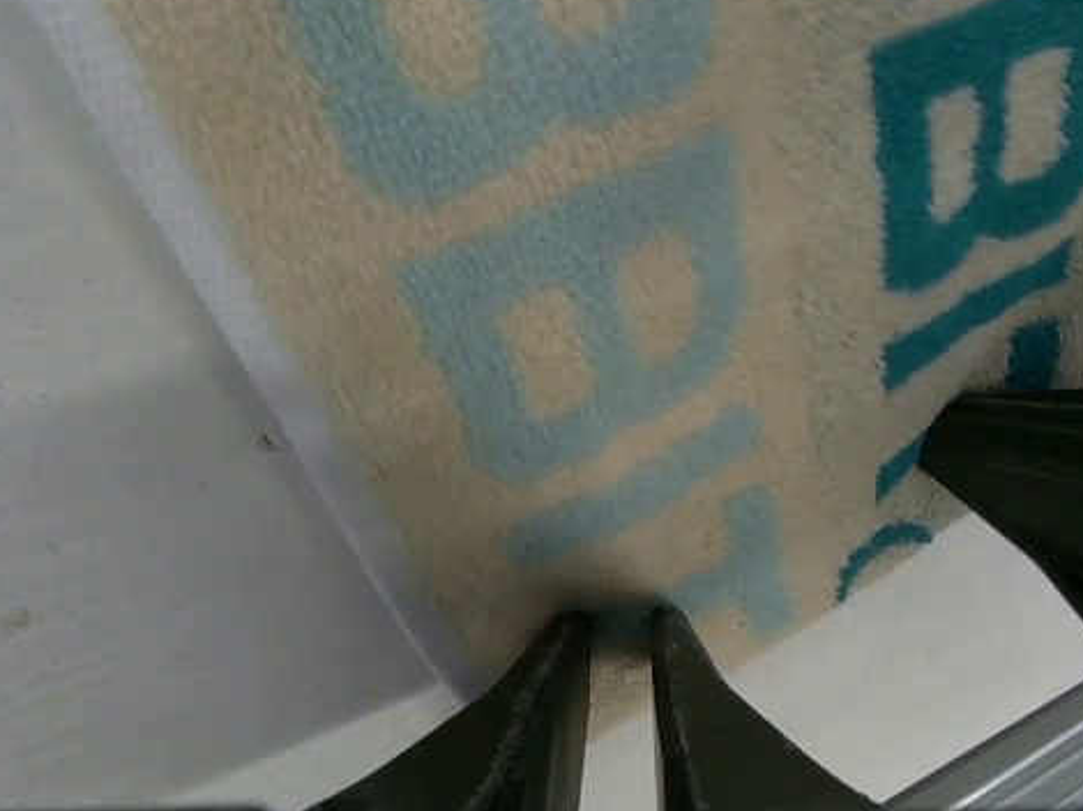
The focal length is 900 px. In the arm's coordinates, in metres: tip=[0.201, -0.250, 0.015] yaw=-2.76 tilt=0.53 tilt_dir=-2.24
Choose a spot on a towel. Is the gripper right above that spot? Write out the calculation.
Towel: at (604, 233)
Where the gripper would land: (614, 610)
Error right in the picture ≈ -0.001 m
Error up in the picture ≈ 0.065 m
Picture right, in the arm's axes = (cos(yaw), sin(yaw)) = (cos(-2.76), sin(-2.76)) = (-0.928, -0.372)
Picture up, in the arm's axes = (-sin(yaw), cos(yaw)) = (0.372, -0.928)
Move = error right · picture right + error up · picture up = -0.001 · (-0.928, -0.372) + 0.065 · (0.372, -0.928) = (0.025, -0.060) m
New position = tip + move = (0.201, -0.250) + (0.025, -0.060) = (0.226, -0.310) m
Length of the move = √(0.025² + (-0.060)²) = 0.065 m
Lined up (within 0.02 m)? 0.065 ≥ 0.02, so no
